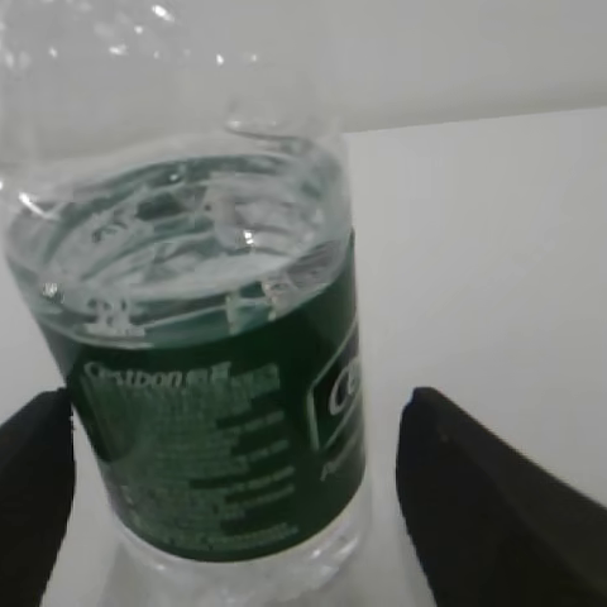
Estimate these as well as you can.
<question>With scissors working up from the picture's bottom, which of the dark green label @ (228,441) or the bottle @ (161,165) do they reach first?</question>
<answer>the dark green label</answer>
<question>Relative to the bottle @ (161,165), is steering to the left a move away from or toward it?</question>
<answer>toward</answer>
<question>Suppose scene points in front of the lens get negative z values. Which object's z is the minimum of the two, the bottle @ (161,165) or the dark green label @ (228,441)?</question>
<answer>the bottle</answer>
<question>Of the right or left border of the picture, which does the bottle @ (161,165) sit nearer to?</question>
<answer>left</answer>
<question>Assuming they are the same real size, which would fill more of this camera's frame, the bottle @ (161,165) or the dark green label @ (228,441)?</question>
<answer>the dark green label</answer>
